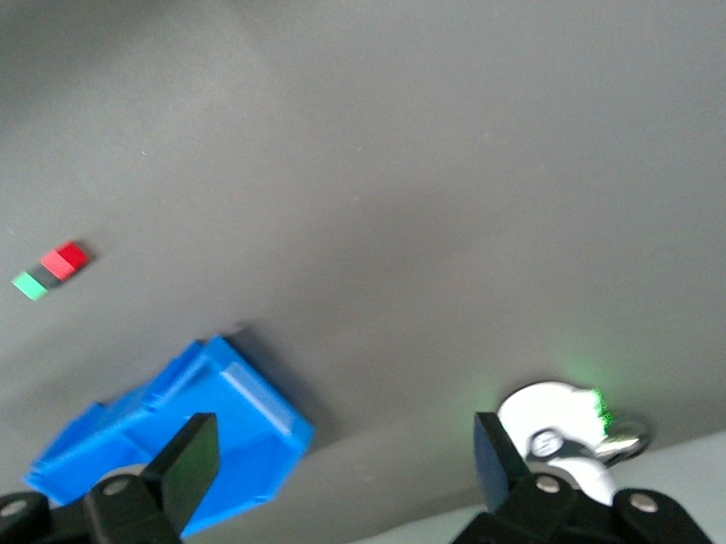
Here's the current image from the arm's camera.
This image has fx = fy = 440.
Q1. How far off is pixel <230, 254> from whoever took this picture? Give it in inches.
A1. 25.6

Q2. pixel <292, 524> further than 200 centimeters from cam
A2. No

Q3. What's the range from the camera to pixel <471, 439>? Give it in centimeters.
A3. 80.2

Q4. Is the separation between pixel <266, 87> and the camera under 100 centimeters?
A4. Yes

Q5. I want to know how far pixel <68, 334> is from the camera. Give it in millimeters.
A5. 737

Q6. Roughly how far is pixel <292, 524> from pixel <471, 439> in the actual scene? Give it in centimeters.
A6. 45.4

